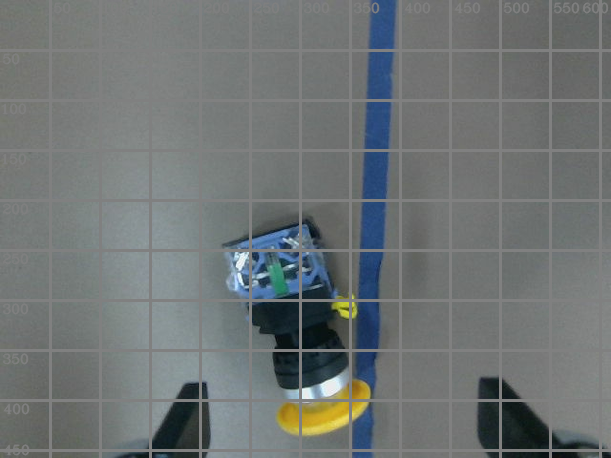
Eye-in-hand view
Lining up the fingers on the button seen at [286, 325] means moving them 2.0 centimetres to the left and 2.3 centimetres up.
